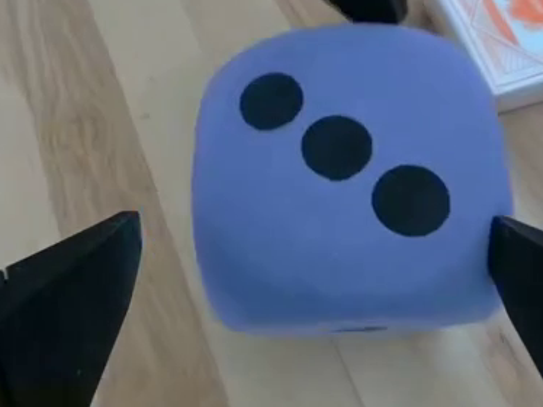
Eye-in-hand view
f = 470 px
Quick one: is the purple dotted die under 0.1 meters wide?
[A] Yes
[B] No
A
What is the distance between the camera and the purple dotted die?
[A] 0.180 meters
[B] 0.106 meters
B
